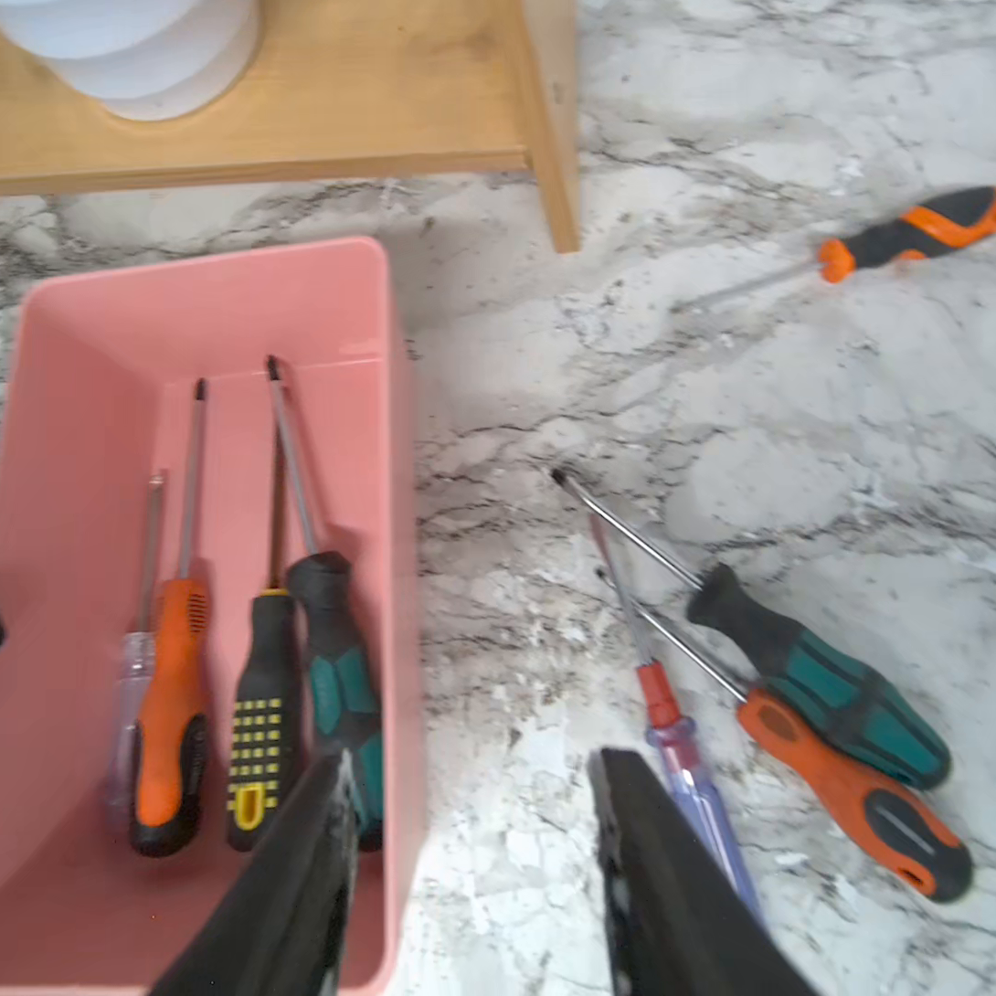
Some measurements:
Is the teal screwdriver located at column 821, row 674 closer to the image's left edge than to its right edge?
A. yes
B. no
B
From the camera's view, which way would the orange-black screwdriver located at column 916, row 237 have to be slid to move it toward the gripper, right or left?
A. left
B. right
A
To set a sponge in the same half of the image as the teal screwdriver located at column 821, row 674, should the robot put it in the right or left half?
A. right
B. left
A
